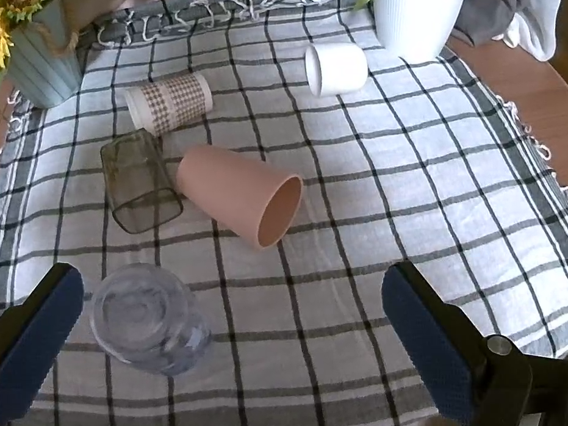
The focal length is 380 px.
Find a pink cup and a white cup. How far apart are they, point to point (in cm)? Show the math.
Pink cup: pixel (239, 194), depth ≈ 31.6 cm
White cup: pixel (337, 69), depth ≈ 41.5 cm
Offset in the image plane ≈ 17.6 cm
Depth offset = 41.5 − 31.6 = 9.9 cm
Total distance = √(offset in the image plane² + depth offset²) = √(17.6² + 9.9²) = 20.2 cm
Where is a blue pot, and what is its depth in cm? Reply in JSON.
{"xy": [44, 69], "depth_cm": 47.1}
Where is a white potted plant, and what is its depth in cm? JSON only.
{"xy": [422, 8], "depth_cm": 40.6}
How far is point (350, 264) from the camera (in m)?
0.324
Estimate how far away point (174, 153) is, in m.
0.436
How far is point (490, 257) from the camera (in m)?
0.296
